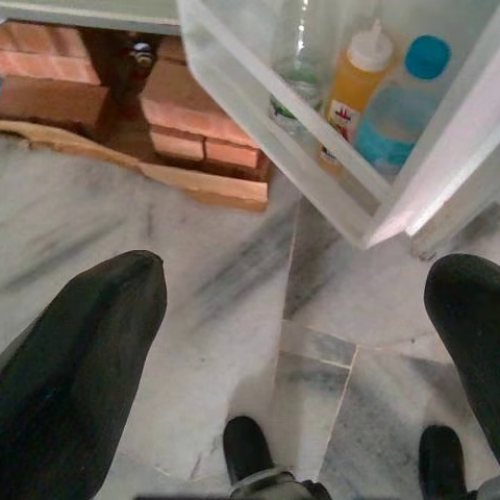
Query: Does the teal cap @ x=429, y=52 appear somewhere other than left of the photo's centre?
Result: Yes
Query: Which border of the frame, left or right, lies nearest the teal cap @ x=429, y=52?
Result: Right
